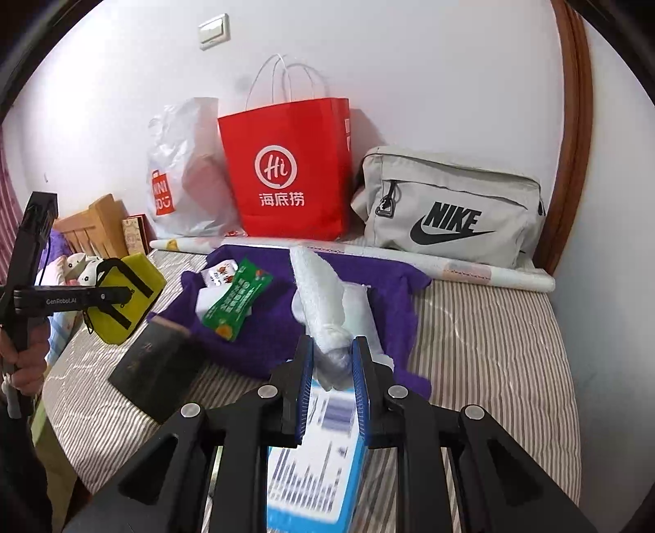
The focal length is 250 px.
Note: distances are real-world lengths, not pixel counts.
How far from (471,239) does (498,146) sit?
0.802 feet

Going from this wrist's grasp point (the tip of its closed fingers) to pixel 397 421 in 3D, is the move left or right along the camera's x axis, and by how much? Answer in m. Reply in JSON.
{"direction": "right", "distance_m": 0.019}

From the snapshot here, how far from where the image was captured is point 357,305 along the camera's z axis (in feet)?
0.974

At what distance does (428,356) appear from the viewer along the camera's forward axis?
0.293 metres

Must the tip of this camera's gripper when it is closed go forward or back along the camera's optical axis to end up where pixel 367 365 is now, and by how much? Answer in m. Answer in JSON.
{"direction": "back", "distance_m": 0.036}

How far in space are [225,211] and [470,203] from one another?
491 mm

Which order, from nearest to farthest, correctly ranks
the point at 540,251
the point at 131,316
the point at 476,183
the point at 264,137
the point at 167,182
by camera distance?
the point at 131,316 < the point at 476,183 < the point at 264,137 < the point at 167,182 < the point at 540,251

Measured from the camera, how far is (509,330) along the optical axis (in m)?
0.302

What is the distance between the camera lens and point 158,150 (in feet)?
1.310

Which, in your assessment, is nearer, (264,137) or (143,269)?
(143,269)

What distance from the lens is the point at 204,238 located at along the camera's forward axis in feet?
1.613

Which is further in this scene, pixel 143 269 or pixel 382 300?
pixel 382 300

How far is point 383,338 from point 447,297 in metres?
0.145

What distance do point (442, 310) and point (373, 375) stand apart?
0.301 meters

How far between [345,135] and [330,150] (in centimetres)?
6.1

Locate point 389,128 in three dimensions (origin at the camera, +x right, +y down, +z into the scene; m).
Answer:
(0.114, -0.304, 0.439)

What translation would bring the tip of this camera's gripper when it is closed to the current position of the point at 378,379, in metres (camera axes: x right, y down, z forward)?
(0.016, 0.000, -0.043)

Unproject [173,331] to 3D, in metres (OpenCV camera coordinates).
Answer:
(-0.196, 0.065, 0.261)

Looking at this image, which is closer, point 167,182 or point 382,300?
point 382,300

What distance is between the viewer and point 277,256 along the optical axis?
42.7 centimetres

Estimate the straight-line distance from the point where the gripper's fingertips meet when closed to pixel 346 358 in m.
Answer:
0.012

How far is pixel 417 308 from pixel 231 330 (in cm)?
26.3

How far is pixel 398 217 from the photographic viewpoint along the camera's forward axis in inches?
15.74

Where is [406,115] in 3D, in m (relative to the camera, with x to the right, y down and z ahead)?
(0.146, -0.325, 0.412)

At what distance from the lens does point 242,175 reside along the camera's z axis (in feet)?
1.478

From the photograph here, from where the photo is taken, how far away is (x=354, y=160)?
48.8 centimetres

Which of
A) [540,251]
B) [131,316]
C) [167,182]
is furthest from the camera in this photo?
[540,251]
